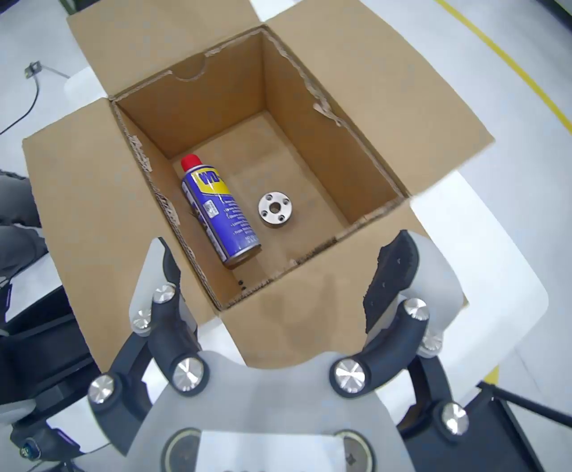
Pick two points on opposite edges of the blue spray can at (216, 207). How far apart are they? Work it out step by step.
Real size ≈ 6.3 cm
Endpoints: (198, 218), (233, 198)
Size in the image = √((233 − 198)² + (218 − 198)²) = 40 px
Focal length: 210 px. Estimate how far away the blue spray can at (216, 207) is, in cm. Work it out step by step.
Distance from the camera = focal length × real size / size in the image = 210 × 6.3 / 40 = 33.1 cm
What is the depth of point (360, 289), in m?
0.21
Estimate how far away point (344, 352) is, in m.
0.20
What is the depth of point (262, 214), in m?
0.38
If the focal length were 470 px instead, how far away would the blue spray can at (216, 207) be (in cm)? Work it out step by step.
Distance from the camera = focal length × real size / size in the image = 470 × 6.3 / 40 = 74.0 cm
